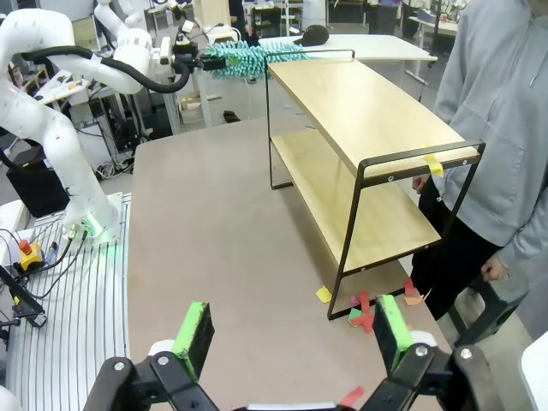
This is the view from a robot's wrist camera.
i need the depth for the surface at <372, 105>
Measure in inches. 17.6 inches
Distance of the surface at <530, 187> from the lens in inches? 20.3 inches
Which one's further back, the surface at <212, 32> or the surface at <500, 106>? The surface at <212, 32>
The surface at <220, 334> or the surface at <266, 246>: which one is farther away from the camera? The surface at <266, 246>
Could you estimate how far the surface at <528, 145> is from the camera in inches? 18.7 inches
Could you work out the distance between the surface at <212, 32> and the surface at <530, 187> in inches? 88.6 inches
